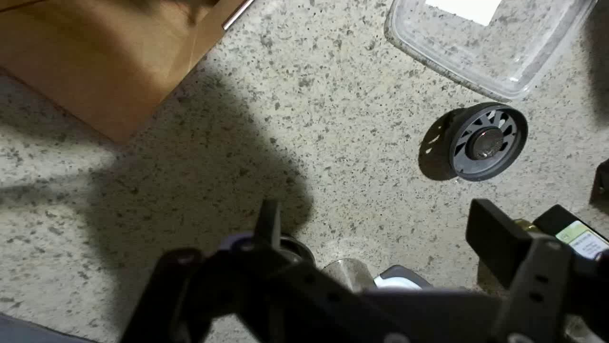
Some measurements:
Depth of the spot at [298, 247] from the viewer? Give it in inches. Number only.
18.2
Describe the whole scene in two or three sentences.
A camera looks down at a speckled, light-coloured countertop with a dark gripper along the bottom edge. A brown object sits at the top left, a clear container is at the top right, and a dark wheel-like object rests on the right side. Several other small items are partly hidden behind the gripper, and shadows fall across the surface.
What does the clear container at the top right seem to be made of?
It seems to be made of transparent plastic.
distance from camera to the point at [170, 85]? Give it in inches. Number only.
13.7
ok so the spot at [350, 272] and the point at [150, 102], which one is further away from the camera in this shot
spot at [350, 272]
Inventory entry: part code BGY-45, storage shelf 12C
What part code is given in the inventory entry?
BGY-45
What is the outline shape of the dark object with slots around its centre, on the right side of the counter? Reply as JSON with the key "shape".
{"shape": "round"}
